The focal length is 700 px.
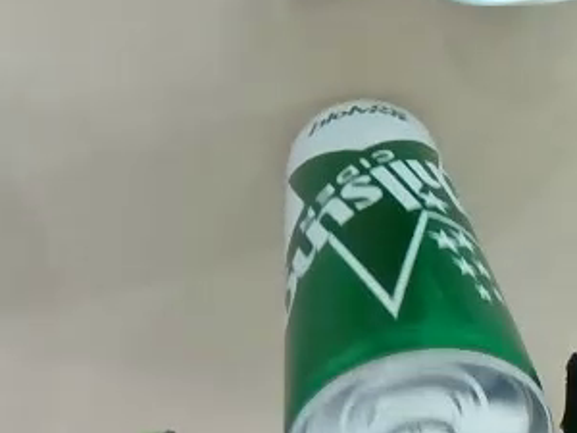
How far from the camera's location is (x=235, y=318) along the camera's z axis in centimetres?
27.1

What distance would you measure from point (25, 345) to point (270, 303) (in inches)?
4.23

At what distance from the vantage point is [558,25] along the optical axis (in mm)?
214

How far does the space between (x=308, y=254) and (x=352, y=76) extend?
0.087m

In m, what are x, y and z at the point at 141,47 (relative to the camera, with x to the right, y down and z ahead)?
(-0.048, -0.055, 0.220)

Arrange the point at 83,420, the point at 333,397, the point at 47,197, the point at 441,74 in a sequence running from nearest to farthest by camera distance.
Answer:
the point at 333,397 → the point at 441,74 → the point at 47,197 → the point at 83,420

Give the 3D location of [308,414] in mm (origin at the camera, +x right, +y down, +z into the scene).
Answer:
(3, 36, 122)

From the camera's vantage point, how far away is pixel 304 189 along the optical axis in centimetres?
18.6

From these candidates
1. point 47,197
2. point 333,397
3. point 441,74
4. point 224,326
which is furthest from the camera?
point 224,326

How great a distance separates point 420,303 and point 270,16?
123 millimetres

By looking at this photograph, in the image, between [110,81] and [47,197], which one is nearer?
[110,81]

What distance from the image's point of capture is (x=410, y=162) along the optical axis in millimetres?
182

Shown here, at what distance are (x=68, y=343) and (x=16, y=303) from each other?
28 millimetres

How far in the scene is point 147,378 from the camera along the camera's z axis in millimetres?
286

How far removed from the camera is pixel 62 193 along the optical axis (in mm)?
246

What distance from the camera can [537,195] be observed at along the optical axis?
24.5 centimetres

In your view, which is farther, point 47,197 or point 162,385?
point 162,385

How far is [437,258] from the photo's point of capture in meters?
0.140

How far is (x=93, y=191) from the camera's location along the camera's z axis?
0.245m

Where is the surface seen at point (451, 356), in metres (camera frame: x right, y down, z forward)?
(0.028, 0.024, 0.117)

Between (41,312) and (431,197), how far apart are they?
0.581ft
